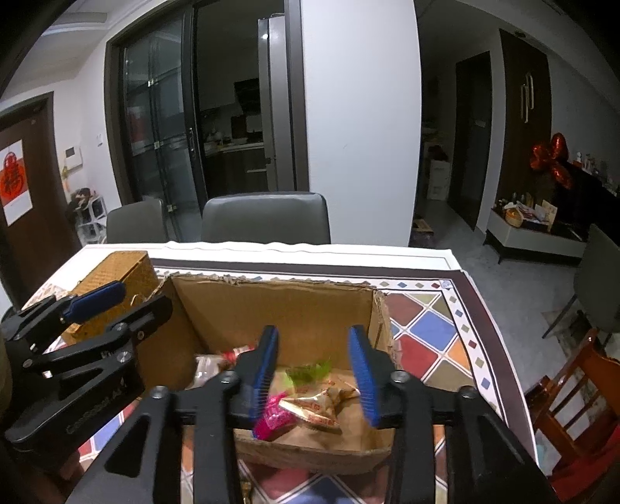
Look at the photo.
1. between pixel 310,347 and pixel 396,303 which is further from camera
pixel 396,303
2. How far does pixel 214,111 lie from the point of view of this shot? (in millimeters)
2872
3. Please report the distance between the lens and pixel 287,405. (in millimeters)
220
